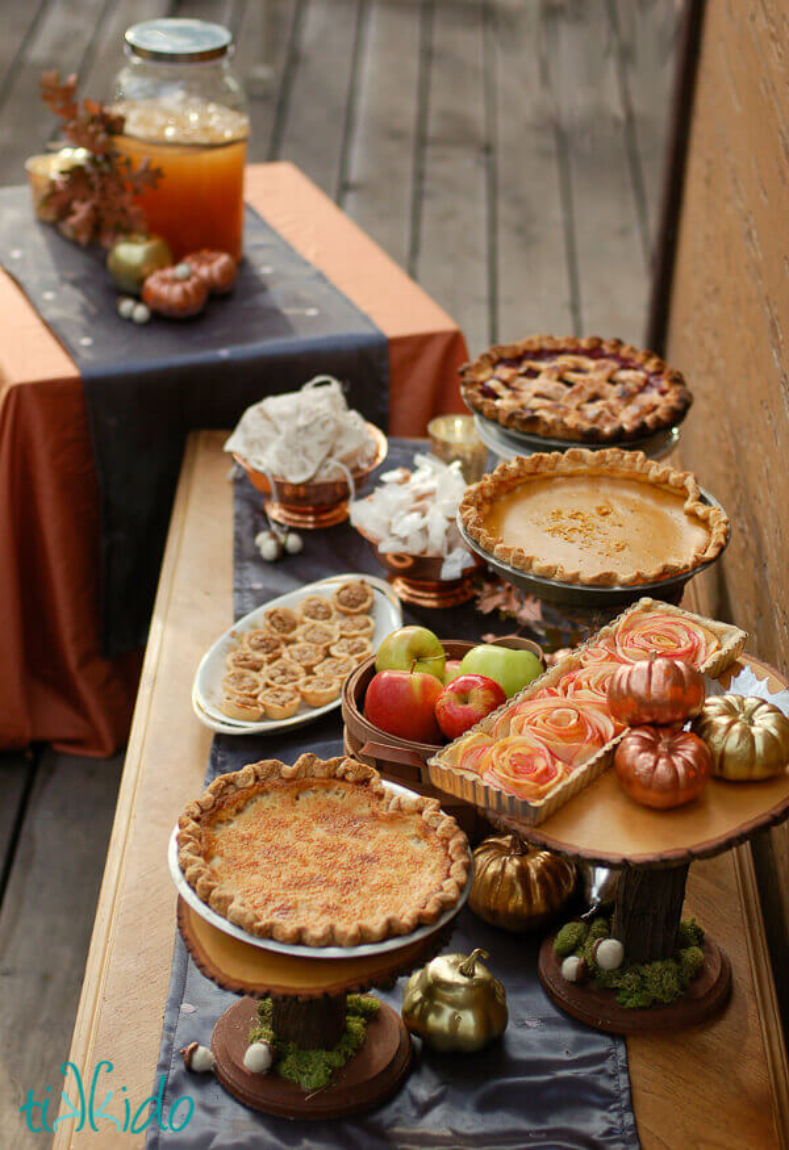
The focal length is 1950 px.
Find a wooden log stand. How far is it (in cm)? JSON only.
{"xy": [304, 1017], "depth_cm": 154.1}
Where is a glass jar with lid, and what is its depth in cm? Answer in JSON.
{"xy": [187, 130], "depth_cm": 260.3}
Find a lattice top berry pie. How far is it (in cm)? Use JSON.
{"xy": [576, 388], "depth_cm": 219.5}
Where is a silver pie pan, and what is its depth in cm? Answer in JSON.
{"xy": [592, 593], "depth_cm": 177.5}
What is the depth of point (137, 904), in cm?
174.5
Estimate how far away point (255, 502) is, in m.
2.383
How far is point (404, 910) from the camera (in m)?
1.480
